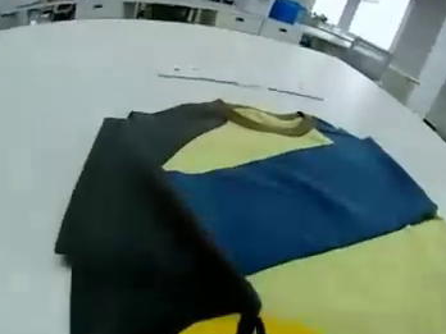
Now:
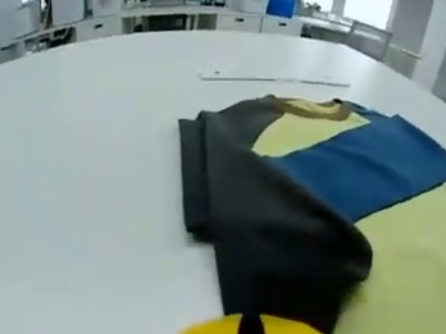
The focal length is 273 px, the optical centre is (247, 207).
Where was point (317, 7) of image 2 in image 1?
[323, 18]
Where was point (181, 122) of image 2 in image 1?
[105, 121]
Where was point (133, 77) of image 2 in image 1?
[91, 65]
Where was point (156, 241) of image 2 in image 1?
[29, 257]
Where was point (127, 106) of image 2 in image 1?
[67, 98]
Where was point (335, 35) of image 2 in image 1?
[335, 48]
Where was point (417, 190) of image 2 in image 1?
[367, 232]
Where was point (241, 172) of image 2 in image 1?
[135, 189]
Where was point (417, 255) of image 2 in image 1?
[338, 323]
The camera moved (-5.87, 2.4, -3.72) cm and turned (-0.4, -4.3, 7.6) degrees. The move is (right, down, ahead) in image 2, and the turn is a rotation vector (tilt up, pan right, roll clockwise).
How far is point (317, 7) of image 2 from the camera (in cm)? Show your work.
Same point in image 1: (323, 18)
Lens distortion: too large to triangulate
Depth by eye: about 415.5 cm
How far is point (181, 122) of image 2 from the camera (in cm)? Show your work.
Same point in image 1: (105, 121)
Lens distortion: too large to triangulate
Depth by eye: about 27.2 cm
